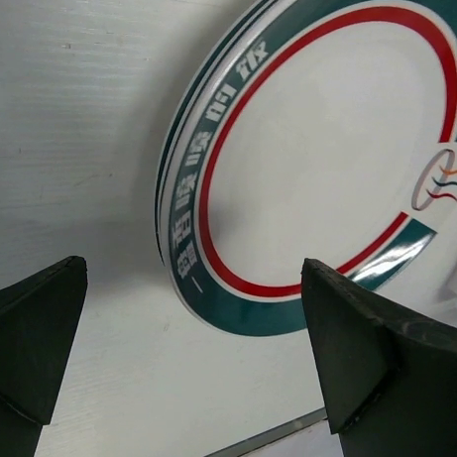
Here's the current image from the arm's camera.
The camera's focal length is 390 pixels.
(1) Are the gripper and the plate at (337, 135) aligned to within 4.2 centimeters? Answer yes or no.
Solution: no
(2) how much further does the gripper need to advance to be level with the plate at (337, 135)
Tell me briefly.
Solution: The gripper's remaining advance to be level with the plate at (337, 135) is 6.6 centimeters.
